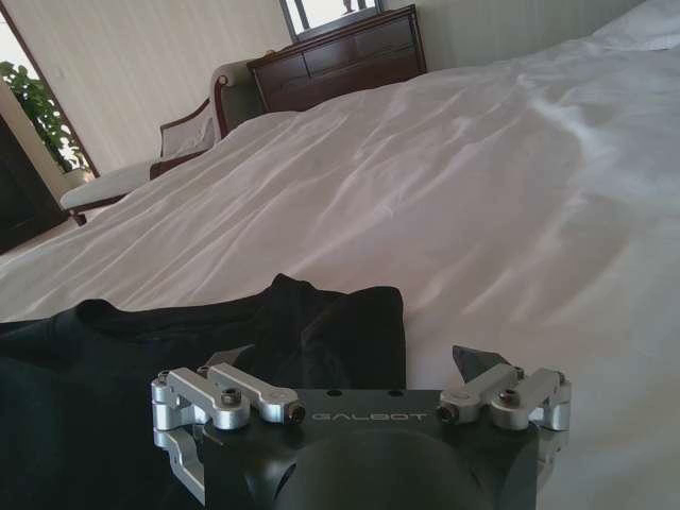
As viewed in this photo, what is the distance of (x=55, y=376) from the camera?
0.928 feet

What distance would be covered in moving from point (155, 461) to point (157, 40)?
390.2 cm

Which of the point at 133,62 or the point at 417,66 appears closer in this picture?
the point at 417,66

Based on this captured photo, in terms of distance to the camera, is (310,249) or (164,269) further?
(164,269)

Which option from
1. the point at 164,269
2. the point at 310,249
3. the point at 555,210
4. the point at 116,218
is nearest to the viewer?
the point at 555,210

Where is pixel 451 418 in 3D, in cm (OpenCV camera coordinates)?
(3.5, 4.9, 12.7)

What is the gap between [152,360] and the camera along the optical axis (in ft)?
0.897

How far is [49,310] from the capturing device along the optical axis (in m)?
0.480

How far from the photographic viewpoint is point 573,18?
2738mm

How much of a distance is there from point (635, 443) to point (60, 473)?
10.67 inches

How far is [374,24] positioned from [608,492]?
9.454 feet

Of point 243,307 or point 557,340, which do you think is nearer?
point 557,340

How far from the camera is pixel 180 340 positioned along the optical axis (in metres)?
0.294

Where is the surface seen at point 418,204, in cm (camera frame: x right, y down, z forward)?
(8.1, -5.3, 41.0)

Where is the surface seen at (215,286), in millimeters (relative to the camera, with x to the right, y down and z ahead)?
(-111, 26, 386)

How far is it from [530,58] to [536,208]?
1.023 m

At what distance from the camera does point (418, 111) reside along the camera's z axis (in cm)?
84.5

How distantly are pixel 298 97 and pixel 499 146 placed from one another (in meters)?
2.642

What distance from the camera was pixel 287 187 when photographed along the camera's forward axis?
599 mm

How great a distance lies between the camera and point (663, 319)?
210 mm

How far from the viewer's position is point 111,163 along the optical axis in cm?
399.1

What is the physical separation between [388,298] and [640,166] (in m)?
0.265

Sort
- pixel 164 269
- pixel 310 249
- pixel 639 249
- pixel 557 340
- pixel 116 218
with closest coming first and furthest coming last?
pixel 557 340 → pixel 639 249 → pixel 310 249 → pixel 164 269 → pixel 116 218
